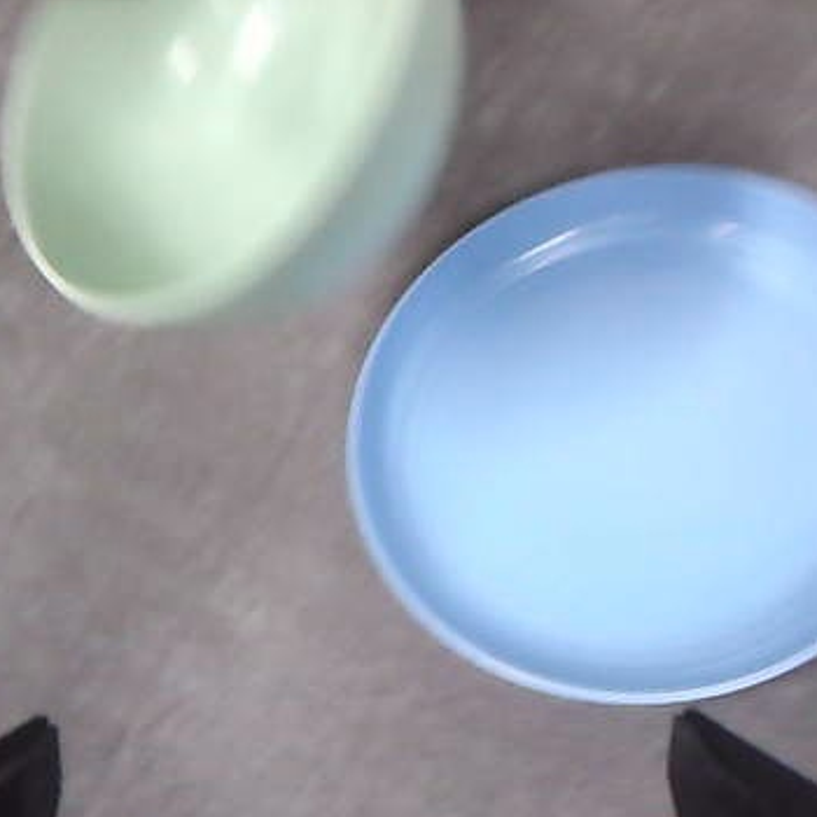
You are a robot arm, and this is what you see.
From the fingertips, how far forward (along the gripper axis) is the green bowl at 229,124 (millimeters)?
256 mm.
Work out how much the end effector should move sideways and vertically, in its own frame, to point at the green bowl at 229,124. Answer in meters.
Left by 0.044 m and up by 0.061 m.
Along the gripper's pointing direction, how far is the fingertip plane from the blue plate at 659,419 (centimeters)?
26.4 cm.
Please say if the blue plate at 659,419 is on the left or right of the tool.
Right.
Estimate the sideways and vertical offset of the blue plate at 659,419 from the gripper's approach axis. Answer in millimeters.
Right by 107 mm and down by 41 mm.
